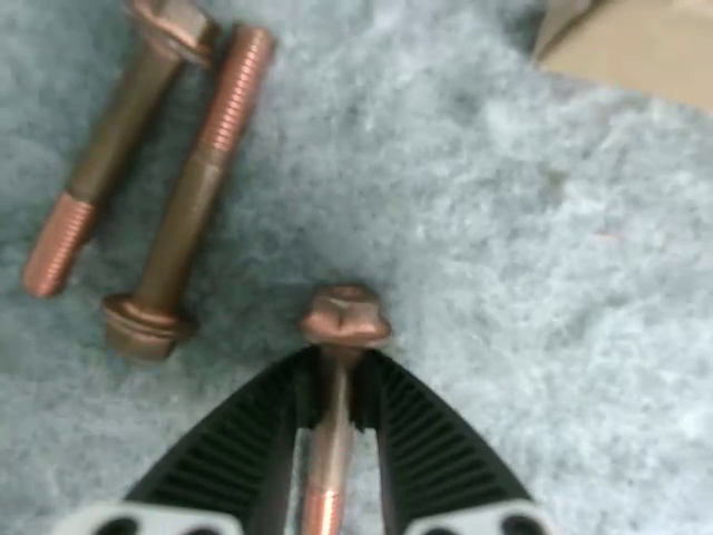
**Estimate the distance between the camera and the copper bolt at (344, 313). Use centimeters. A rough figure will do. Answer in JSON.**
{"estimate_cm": 10}

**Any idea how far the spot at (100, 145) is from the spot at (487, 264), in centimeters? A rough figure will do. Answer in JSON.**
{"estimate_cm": 9}

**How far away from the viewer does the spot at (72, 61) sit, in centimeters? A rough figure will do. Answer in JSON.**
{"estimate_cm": 11}

